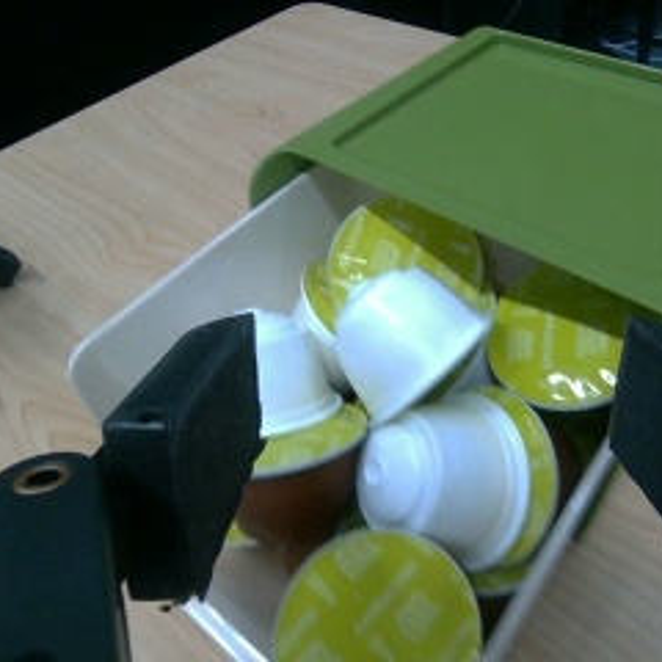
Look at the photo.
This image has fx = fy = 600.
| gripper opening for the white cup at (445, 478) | 47mm. |
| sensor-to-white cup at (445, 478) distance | 159mm. |
